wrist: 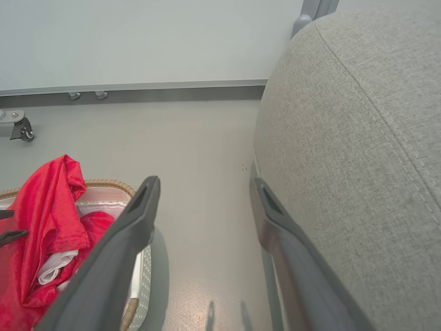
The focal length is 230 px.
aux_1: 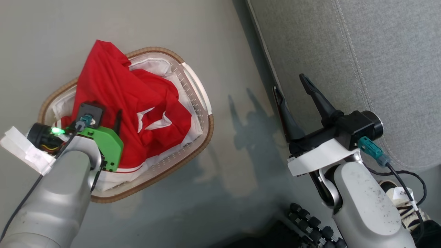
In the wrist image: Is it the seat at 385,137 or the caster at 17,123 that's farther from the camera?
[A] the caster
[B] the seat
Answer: A
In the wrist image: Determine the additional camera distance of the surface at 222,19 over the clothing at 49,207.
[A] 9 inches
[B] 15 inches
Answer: A
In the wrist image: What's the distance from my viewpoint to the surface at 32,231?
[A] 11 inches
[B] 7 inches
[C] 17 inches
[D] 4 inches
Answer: A
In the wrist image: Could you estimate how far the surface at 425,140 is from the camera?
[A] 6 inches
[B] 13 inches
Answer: A
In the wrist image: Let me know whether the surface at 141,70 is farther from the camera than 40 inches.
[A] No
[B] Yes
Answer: A
